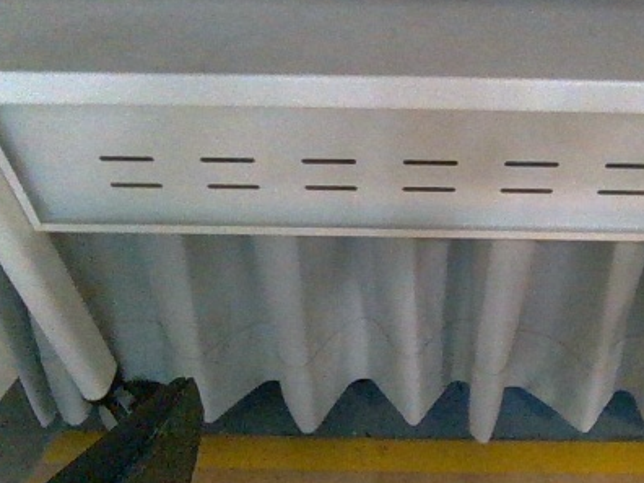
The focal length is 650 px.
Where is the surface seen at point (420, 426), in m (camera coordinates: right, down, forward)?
(0.127, 0.239, 0.826)

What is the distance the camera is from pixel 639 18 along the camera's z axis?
0.437 meters

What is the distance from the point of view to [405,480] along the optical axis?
0.761 m

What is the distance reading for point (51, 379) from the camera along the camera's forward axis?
771 millimetres

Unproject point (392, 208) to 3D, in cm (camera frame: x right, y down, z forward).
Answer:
(5.9, -2.7, 53.0)

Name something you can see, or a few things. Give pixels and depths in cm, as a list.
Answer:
- slanted white leg (21, 256): 57.8 cm

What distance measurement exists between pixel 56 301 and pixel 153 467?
1.966 feet

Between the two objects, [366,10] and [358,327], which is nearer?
[366,10]

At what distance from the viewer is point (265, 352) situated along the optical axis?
0.805 meters

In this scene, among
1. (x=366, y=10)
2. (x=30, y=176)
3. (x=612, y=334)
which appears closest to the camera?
(x=366, y=10)

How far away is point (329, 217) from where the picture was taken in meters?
0.546

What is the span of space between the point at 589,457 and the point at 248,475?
0.415m

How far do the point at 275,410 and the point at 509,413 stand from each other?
11.82 inches

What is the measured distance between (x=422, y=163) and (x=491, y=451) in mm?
452

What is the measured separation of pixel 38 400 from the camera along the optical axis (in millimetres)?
809

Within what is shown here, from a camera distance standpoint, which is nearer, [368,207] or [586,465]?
[368,207]

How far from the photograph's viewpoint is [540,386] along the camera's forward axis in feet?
2.598

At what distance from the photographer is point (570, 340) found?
741mm
